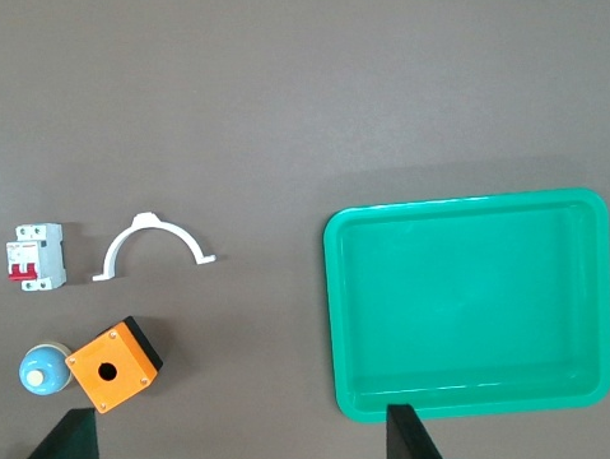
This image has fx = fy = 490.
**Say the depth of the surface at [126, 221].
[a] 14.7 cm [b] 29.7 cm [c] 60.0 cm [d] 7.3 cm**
c

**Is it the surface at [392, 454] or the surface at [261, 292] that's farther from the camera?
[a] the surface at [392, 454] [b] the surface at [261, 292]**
b

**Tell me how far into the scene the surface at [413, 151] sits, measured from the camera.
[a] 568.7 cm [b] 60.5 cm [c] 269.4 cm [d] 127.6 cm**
b

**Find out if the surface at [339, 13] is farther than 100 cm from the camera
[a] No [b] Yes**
a

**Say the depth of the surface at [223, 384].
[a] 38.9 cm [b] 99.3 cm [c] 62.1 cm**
c

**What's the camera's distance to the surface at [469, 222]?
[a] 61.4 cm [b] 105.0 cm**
a

